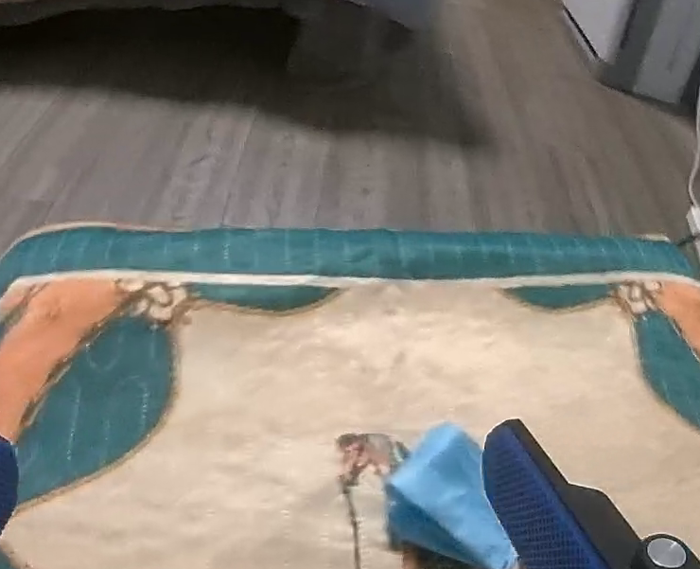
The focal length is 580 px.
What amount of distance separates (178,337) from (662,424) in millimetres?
303

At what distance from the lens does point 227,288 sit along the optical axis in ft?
1.12

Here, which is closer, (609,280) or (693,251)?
(609,280)

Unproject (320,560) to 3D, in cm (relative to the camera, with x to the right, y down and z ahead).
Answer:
(-1.0, 13.2, 25.7)

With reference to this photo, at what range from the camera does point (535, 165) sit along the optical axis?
2.938 feet

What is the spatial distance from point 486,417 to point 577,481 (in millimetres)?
67

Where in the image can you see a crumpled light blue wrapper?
[443,504]

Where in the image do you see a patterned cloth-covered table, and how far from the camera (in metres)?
(216, 366), 0.316 metres

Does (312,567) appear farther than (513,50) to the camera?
No

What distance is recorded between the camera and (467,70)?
108.3 centimetres

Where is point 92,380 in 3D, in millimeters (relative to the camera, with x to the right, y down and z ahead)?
(-140, 54, 295)

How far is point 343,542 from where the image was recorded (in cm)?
26.5

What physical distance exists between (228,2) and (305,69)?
0.18m

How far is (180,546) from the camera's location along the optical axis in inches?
9.79

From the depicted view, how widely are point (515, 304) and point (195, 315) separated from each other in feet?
0.66

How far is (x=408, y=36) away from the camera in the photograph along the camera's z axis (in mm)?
953

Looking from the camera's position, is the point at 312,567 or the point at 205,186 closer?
the point at 312,567

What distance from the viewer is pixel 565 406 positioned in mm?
330

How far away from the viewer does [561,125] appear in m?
1.00
